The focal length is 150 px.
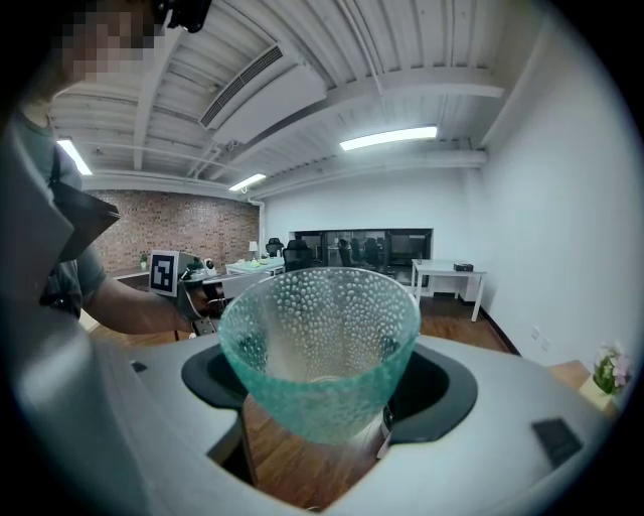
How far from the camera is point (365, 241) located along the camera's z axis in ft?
10.386

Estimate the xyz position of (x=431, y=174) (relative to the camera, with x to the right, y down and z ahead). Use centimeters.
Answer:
(197.5, -140.3, 220.4)

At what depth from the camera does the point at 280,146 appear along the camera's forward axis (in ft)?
7.769

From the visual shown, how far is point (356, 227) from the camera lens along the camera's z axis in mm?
3082

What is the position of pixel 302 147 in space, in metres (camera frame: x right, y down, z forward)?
(-0.347, -1.937, 2.461)

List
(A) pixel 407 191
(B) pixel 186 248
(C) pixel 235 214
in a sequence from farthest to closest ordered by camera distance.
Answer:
(C) pixel 235 214, (B) pixel 186 248, (A) pixel 407 191

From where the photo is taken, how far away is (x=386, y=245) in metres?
2.954

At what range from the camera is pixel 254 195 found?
11.685 ft

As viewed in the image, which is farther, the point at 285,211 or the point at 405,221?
the point at 285,211

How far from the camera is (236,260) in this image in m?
3.867

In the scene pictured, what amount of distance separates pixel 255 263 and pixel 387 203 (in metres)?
2.567

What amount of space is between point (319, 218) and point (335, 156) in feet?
4.532

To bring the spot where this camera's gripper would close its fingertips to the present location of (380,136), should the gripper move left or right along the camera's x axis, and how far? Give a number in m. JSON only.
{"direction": "right", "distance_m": 0.645}

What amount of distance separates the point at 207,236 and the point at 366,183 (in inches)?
151.31

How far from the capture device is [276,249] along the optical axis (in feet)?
12.245

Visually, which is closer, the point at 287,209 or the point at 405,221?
the point at 405,221

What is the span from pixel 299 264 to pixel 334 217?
5.014ft

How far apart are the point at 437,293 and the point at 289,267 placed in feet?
8.631

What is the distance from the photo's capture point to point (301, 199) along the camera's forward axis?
3.624m

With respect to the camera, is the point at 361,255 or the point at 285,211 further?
the point at 285,211

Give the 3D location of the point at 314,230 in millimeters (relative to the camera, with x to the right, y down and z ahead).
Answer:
(-162, -540, 3577)

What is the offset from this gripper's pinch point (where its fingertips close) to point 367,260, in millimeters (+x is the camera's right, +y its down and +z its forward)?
(1021, 111, 3121)

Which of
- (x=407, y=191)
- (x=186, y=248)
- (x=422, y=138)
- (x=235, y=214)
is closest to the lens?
(x=422, y=138)

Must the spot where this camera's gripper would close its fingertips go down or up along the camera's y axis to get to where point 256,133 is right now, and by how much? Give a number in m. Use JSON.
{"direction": "up", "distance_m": 1.560}

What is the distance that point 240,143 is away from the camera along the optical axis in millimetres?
1981

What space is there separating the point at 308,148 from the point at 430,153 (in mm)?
2037

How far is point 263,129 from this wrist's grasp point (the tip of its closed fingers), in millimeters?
2185
